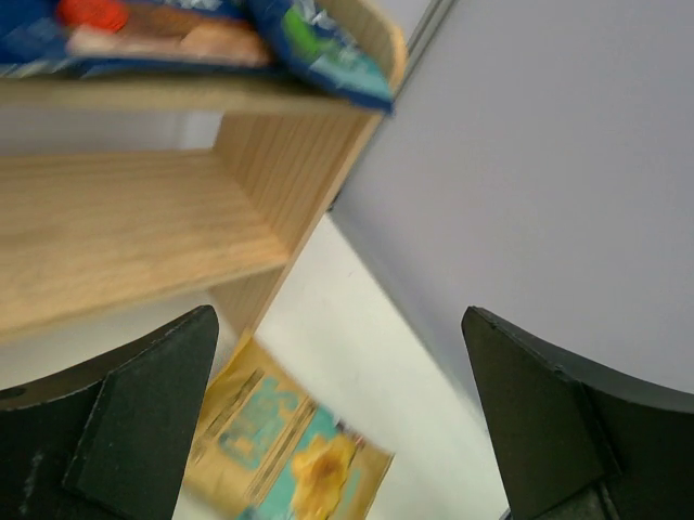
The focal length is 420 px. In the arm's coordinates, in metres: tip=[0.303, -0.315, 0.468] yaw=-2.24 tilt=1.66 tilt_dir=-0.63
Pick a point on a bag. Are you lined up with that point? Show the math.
Bag: pixel (273, 457)
Where the gripper would land if lowered vertically: (191, 507)
Offset right in the picture ≈ 0.098 m
Offset up in the picture ≈ 0.098 m
Picture right, in the arm's axes = (cos(yaw), sin(yaw)) = (cos(-2.24), sin(-2.24)) = (-0.620, -0.784)
Picture up, in the arm's axes = (-sin(yaw), cos(yaw)) = (0.784, -0.620)
Move = offset right × picture right + offset up × picture up = 0.098 × (-0.620, -0.784) + 0.098 × (0.784, -0.620) = (0.016, -0.138) m
Target = tip + move = (0.303, -0.315) + (0.016, -0.138) = (0.319, -0.453) m
Length of the move = √(0.016² + (-0.138)²) = 0.139 m
Lined up (within 0.02 m)? 0.139 ≥ 0.02, so no
